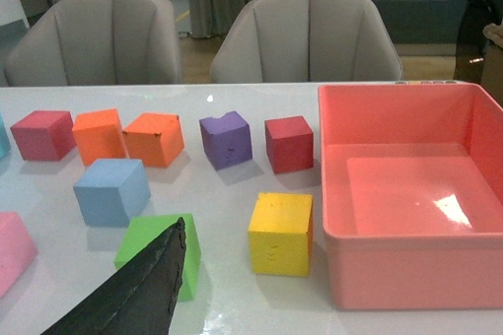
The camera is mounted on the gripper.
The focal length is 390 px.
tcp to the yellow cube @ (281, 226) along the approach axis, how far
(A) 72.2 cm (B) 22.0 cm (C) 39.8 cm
B
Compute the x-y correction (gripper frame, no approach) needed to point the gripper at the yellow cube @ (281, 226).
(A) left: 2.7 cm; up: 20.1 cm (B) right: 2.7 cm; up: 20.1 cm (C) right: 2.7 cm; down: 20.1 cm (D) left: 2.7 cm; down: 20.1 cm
D
